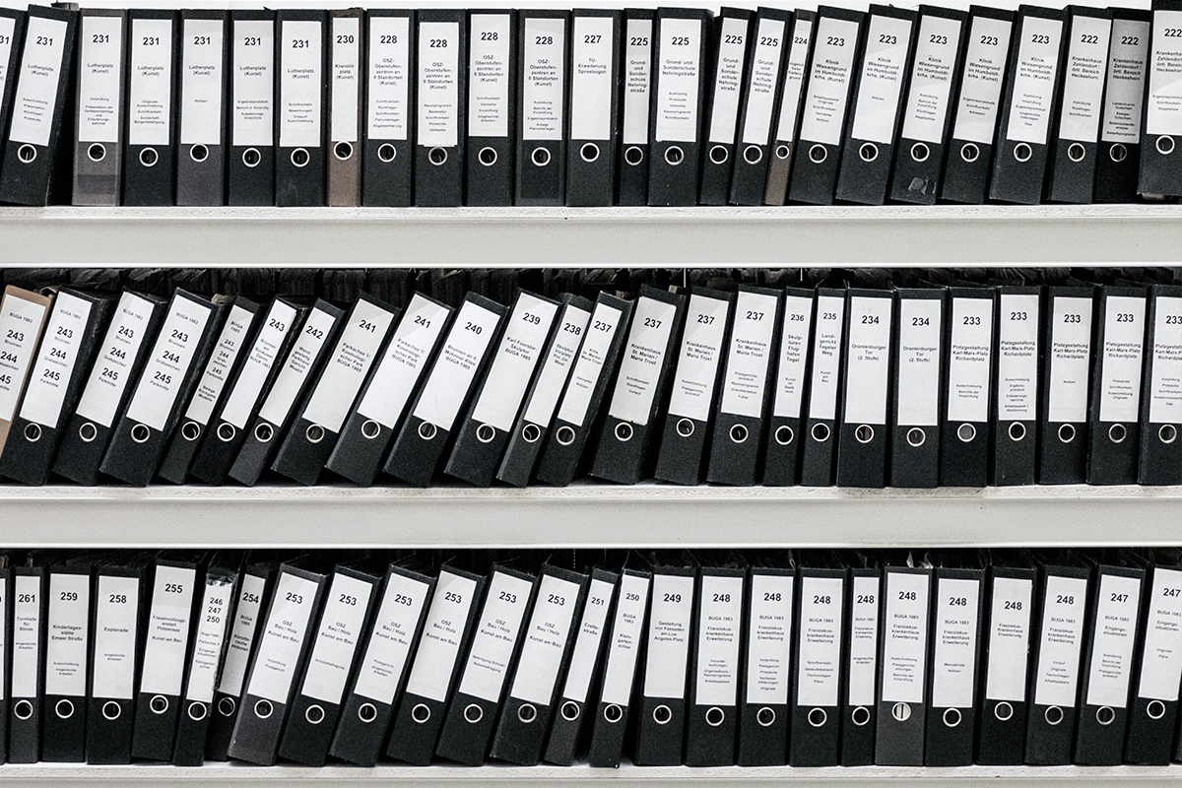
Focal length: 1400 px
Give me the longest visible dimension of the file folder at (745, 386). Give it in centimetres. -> Approx. 32 cm.
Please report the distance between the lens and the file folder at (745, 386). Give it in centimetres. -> Approx. 224 cm.
